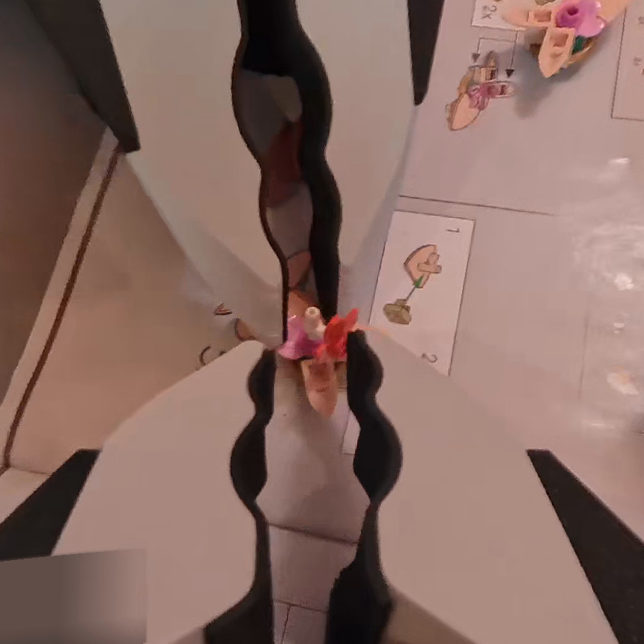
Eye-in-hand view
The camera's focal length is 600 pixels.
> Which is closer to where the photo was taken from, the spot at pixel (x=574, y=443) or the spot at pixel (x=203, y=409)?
The spot at pixel (x=203, y=409).
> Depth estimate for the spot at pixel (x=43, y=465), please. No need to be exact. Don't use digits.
Six inches.
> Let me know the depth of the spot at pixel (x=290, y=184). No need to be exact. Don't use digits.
Eight inches.
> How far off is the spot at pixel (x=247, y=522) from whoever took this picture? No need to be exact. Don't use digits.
Three inches.
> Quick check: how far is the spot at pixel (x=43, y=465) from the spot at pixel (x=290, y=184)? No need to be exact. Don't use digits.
Four inches.
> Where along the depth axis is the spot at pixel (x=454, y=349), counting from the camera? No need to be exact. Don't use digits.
Seven inches.
